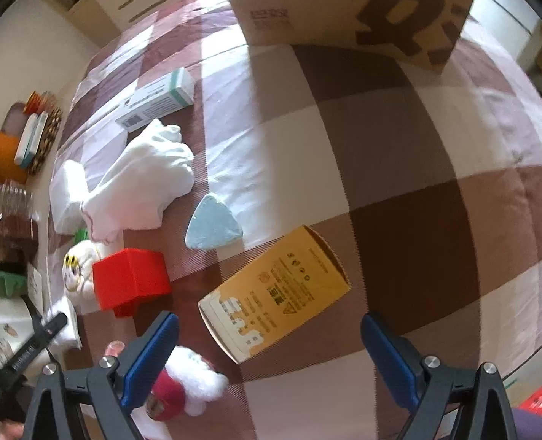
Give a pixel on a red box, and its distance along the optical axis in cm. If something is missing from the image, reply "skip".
column 131, row 280, 14.2 centimetres
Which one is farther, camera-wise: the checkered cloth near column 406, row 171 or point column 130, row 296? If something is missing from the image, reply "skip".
The checkered cloth near column 406, row 171
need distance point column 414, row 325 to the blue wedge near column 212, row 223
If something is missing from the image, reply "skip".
~17.1 centimetres
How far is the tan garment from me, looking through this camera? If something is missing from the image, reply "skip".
skip
